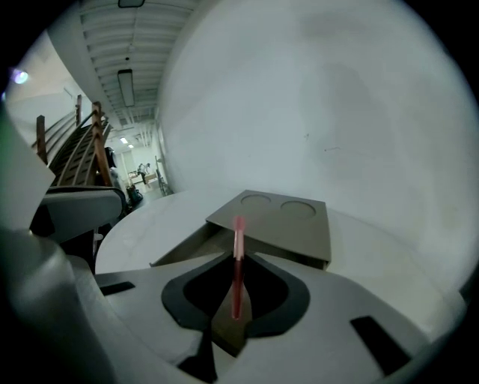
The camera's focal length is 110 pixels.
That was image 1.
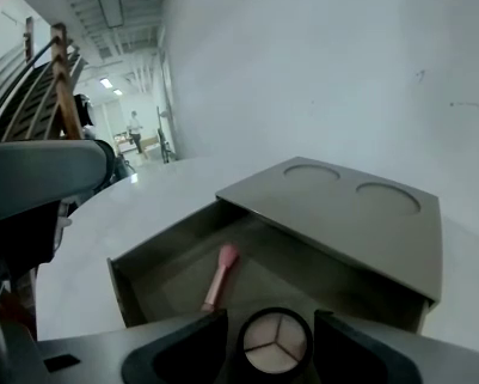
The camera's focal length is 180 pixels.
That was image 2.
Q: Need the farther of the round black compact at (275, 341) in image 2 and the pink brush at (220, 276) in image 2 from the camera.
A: The pink brush.
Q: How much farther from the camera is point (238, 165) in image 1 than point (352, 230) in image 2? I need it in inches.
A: 16.6 inches.
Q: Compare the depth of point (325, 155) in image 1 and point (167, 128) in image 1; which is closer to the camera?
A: Point (325, 155) in image 1.
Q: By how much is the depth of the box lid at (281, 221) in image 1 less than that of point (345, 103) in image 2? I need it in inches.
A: 4.2 inches.
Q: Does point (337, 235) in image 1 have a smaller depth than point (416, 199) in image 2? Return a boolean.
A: False
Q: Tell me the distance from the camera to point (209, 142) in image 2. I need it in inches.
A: 48.7 inches.
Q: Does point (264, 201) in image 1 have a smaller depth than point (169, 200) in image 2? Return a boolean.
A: True
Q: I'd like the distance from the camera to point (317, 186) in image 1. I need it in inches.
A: 12.4 inches.
